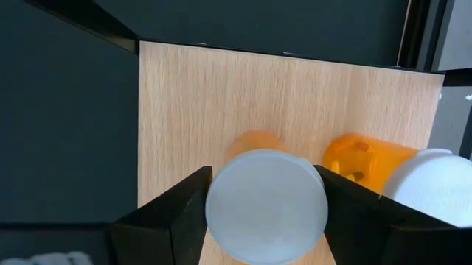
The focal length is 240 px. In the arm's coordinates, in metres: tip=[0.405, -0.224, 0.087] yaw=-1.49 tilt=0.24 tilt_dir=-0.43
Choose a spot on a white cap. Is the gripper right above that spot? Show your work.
White cap: at (266, 207)
Spot straight below the gripper: (260, 173)
Error right in the image: about -0.003 m
Error up in the image: about -0.003 m
Image right, in the arm's axes = (cos(yaw), sin(yaw)) = (cos(-1.49), sin(-1.49)) = (0.081, -0.997)
Image up, in the arm's axes = (-sin(yaw), cos(yaw)) = (0.997, 0.081)
Move = error right * image right + error up * image up = -0.003 * (0.081, -0.997) + (-0.003) * (0.997, 0.081) = (-0.003, 0.003) m
Target = tip + move = (0.405, -0.224) + (-0.003, 0.003) = (0.402, -0.221) m
Length of the move = sqrt((-0.003)^2 + 0.003^2) = 0.004 m
Lined up (within 0.02 m)? 0.004 < 0.02, so yes
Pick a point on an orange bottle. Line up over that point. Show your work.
Orange bottle: at (364, 158)
Spot straight below the gripper: (260, 173)
Error right in the image: about 0.071 m
Error up in the image: about -0.002 m
Image right, in the arm's axes = (cos(yaw), sin(yaw)) = (cos(-1.49), sin(-1.49)) = (0.081, -0.997)
Image up, in the arm's axes = (-sin(yaw), cos(yaw)) = (0.997, 0.081)
Move = error right * image right + error up * image up = 0.071 * (0.081, -0.997) + (-0.002) * (0.997, 0.081) = (0.004, -0.071) m
Target = tip + move = (0.405, -0.224) + (0.004, -0.071) = (0.409, -0.295) m
Length of the move = sqrt(0.004^2 + (-0.071)^2) = 0.071 m
Lined up before the move (within 0.02 m)? 0.071 >= 0.02, so no
